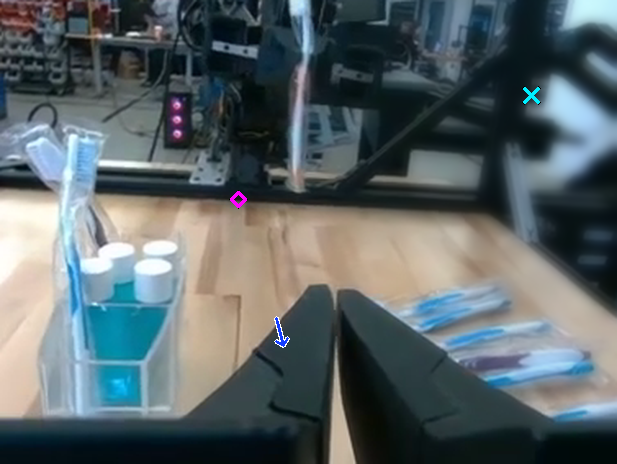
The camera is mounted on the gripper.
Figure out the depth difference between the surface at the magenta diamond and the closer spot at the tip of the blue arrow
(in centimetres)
67.6 cm
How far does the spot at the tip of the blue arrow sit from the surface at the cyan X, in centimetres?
76.6 cm
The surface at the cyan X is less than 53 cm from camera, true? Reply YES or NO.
NO
